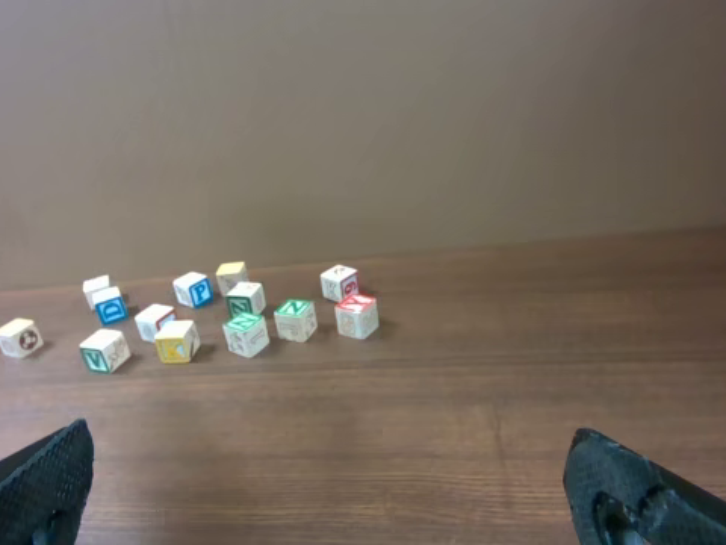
Operator: Taking the pale cube seen at (245, 330) as the fixed target, in which direction, right or left, must the bird cube seen at (20, 339) travel within the frame?
Robot: Right
Operator: In the photo, is the bird cube seen at (20, 339) further right or further left than the white cube seen at (158, 315)?
Robot: Left
Operator: Is the width of the bird cube seen at (20, 339) larger than 10 cm? Write 1 for yes and 0 for no.
Robot: 0
